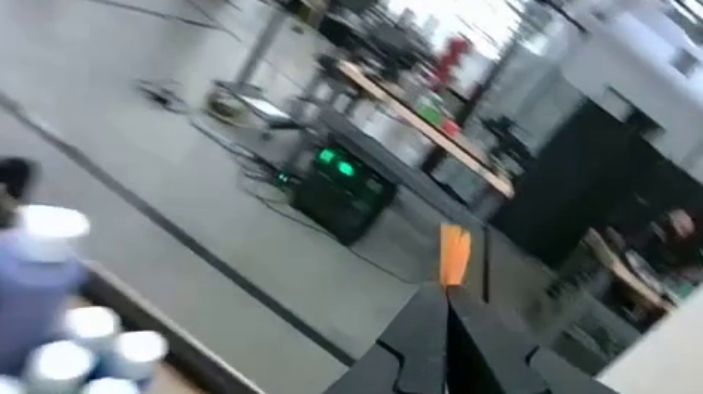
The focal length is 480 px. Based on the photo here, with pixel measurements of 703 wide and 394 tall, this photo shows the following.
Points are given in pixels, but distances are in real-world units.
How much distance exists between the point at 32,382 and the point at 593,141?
149.95 inches

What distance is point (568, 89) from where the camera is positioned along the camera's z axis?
11.685 feet

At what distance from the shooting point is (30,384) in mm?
286

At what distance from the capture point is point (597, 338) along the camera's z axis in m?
3.33

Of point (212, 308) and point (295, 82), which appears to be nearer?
point (212, 308)

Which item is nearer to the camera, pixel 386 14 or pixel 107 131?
pixel 107 131

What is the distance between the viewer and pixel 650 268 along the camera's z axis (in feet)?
10.83

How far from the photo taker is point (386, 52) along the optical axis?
327.1cm

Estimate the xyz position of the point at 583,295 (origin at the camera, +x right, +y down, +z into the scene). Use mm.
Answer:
(1596, 676, 3156)

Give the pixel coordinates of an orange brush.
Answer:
(455, 254)

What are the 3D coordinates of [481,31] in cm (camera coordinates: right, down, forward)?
(98.4, -123.9, 360.8)

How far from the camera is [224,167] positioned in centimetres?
285.1

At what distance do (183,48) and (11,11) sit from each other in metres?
1.29

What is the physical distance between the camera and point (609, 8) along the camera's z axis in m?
3.55

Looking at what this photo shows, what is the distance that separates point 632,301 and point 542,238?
827mm

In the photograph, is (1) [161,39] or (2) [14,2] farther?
(1) [161,39]

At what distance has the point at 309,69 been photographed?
3693 mm

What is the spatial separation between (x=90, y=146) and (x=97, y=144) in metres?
0.04
